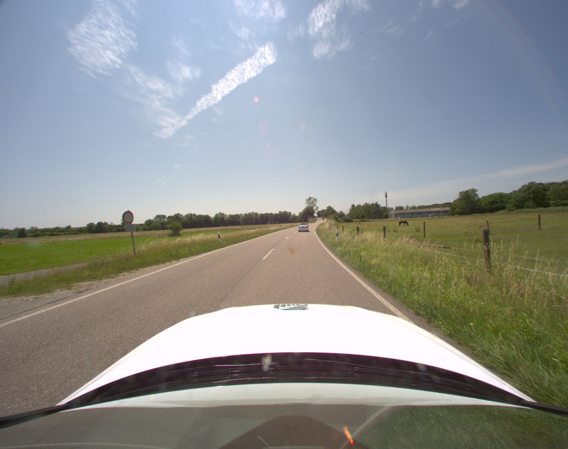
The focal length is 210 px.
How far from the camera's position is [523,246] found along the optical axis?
12.0 metres

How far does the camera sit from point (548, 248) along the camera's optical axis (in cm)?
1073

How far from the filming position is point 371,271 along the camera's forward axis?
5.84 metres

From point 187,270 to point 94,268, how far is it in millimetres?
3801

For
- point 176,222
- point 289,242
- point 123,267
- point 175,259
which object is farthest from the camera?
point 176,222

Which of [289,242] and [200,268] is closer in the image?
[200,268]

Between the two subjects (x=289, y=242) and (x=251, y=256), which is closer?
(x=251, y=256)

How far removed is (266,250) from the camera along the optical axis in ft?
40.3

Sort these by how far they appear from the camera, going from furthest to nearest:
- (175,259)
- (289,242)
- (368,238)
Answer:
(289,242), (368,238), (175,259)

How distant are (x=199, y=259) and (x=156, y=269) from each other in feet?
6.96

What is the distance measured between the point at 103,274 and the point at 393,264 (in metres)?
9.50

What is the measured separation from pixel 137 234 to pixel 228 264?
8095 cm

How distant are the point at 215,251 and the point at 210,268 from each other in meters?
4.96

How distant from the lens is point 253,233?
27.5m

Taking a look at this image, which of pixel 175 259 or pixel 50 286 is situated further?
pixel 175 259

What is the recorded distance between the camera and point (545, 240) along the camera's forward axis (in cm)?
1374

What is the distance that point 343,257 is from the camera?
9.11 m

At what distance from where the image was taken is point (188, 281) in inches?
228

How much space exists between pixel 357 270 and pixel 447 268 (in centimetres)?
238

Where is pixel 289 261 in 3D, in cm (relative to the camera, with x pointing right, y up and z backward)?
(5, -153, -855)

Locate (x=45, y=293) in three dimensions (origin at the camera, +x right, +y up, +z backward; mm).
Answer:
(-5988, -1722, -5247)

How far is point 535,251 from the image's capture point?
1023 cm

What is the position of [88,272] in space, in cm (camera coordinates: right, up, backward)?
(-682, -166, -727)
